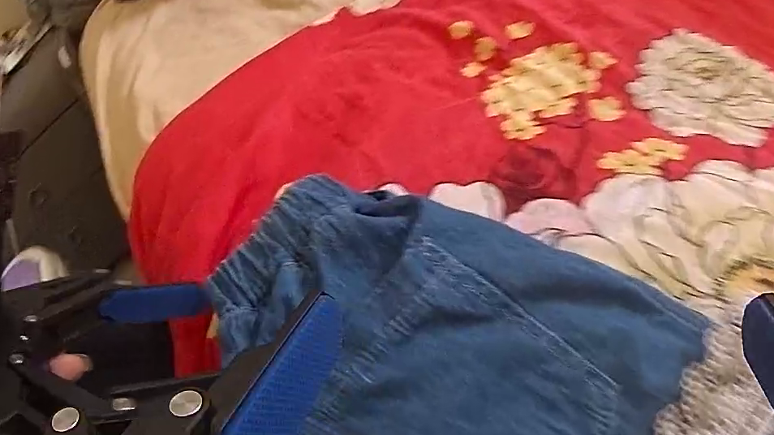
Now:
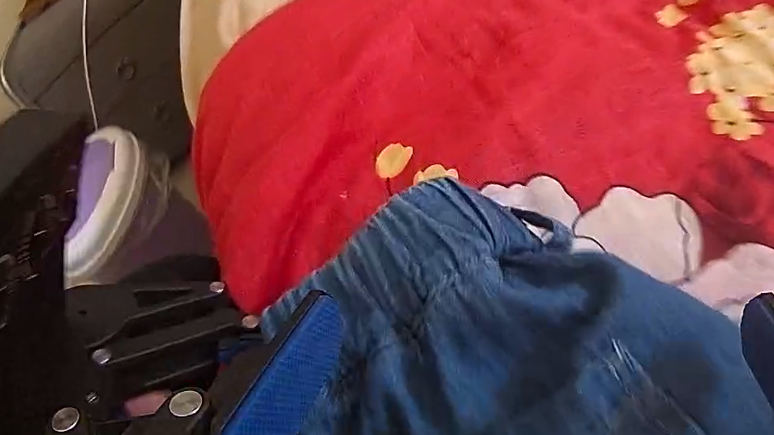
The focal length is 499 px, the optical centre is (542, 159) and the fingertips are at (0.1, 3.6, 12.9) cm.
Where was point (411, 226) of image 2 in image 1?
[298, 197]
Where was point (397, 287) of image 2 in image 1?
[293, 232]
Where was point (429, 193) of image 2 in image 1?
[309, 181]
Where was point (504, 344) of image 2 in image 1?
[358, 252]
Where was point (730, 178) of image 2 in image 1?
[521, 164]
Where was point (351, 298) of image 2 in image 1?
[264, 247]
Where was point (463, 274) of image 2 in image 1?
[332, 213]
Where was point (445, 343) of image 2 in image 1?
[324, 256]
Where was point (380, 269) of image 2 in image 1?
[281, 224]
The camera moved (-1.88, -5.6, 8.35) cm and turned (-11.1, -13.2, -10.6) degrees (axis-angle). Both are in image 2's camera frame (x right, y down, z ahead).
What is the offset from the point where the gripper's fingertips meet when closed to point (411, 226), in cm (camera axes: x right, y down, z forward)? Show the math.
Same point in image 1: (298, 197)
Lens distortion: noticeable, but triangulation still works here
Without the rotation = (298, 197) rotated by (11.1, 13.2, 10.6) degrees = (432, 68)
Disparity in y = 68 − 226 = -158 px
Pixels from centre = 68 − 159 = -91 px
Depth = (focal length × move down − pixels from centre × move ahead) ÷ disparity = (499 × (-5.6) − (-91) × 8.35) ÷ (-158) = (-2794.4 − (-759.85)) ÷ (-158) = -2034.55 ÷ (-158) = 12.9 cm
Right of the camera ≈ -3.5 cm
Down from the camera ≈ 1.8 cm
From the fingertips = (right, down, depth) − fingertips = (-3.5, 1.8, 12.9) − (0.1, 3.6, 12.9) = (-3.6, -1.8, 0.0) cm
Between the fingers? no
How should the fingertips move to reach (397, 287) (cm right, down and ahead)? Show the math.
Same point in image 1: (293, 232)
Lens distortion: noticeable, but triangulation still works here
Without the rotation = (293, 232) rotated by (11.1, 13.2, 10.6) degrees = (424, 100)
Disparity in y = 100 − 287 = -187 px
Pixels from centre = 100 − 159 = -59 px
Depth = (focal length × move down − pixels from centre × move ahead) ÷ disparity = (499 × (-5.6) − (-59) × 8.35) ÷ (-187) = (-2794.4 − (-492.65)) ÷ (-187) = -2301.75 ÷ (-187) = 12.3 cm
Right of the camera ≈ -3.8 cm
Down from the camera ≈ 3.3 cm
From the fingertips = (right, down, depth) − fingertips = (-3.8, 3.3, 12.3) − (0.1, 3.6, 12.9) = (-3.9, -0.3, -0.6) cm
Between the fingers? maybe
